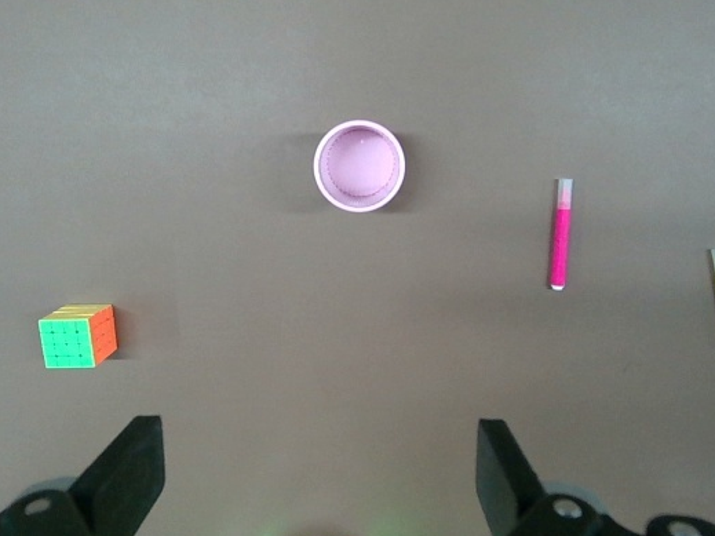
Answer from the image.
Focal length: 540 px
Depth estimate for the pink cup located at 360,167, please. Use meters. 0.611
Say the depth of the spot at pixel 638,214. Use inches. 24.6
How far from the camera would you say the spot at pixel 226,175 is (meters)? 0.624
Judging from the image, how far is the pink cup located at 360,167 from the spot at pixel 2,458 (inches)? 24.2
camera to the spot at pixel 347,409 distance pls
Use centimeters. 68.8
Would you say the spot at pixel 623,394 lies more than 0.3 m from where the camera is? Yes
